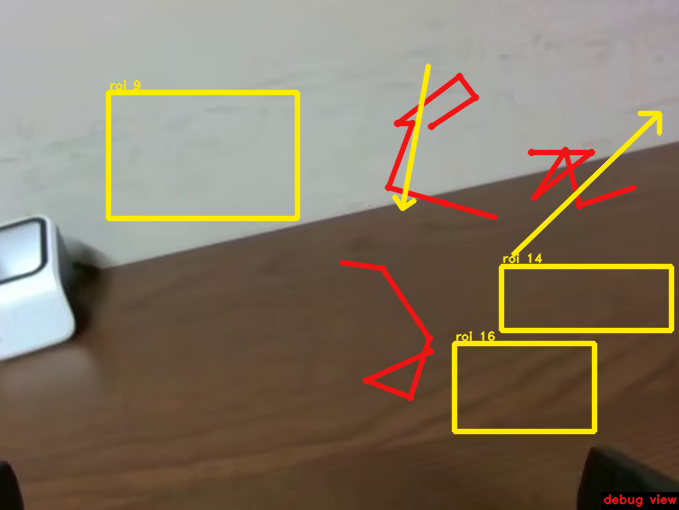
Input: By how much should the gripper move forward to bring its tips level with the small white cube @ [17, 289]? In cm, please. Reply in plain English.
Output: About 35.9 centimetres, forward only.
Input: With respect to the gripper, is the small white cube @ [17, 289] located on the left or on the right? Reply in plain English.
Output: left
